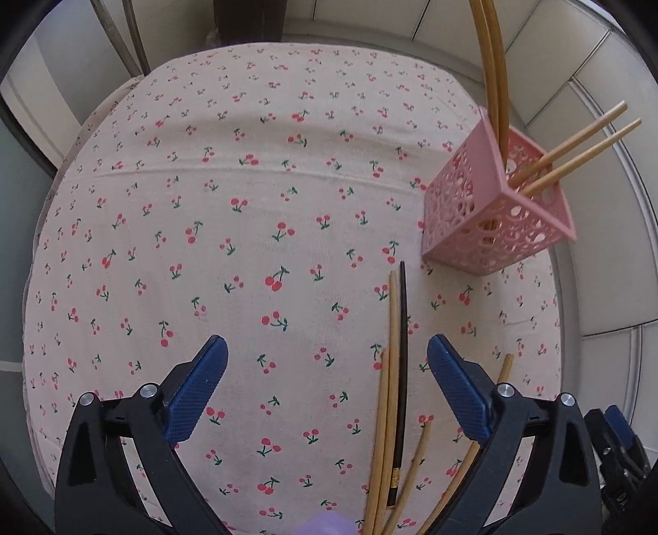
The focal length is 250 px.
Question: What's the range from the camera to the cherry-print tablecloth at (x=247, y=206)?
Answer: The cherry-print tablecloth at (x=247, y=206) sits 18.3 centimetres from the camera.

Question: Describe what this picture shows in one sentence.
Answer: Open black gripper jaws with blue pads reach over a surface covered in white cherry-print cloth, where several light wooden sticks and a black one lie near a pink perforated basket holding more sticks.

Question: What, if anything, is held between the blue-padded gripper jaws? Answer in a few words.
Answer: Nothing, the jaws are empty

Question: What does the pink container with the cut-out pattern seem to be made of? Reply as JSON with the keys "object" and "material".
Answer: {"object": "pink container", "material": "plastic"}

Question: What's the depth of the pink perforated holder at (x=498, y=214) in this frame?
Answer: From the lens, the pink perforated holder at (x=498, y=214) is about 11.4 centimetres away.

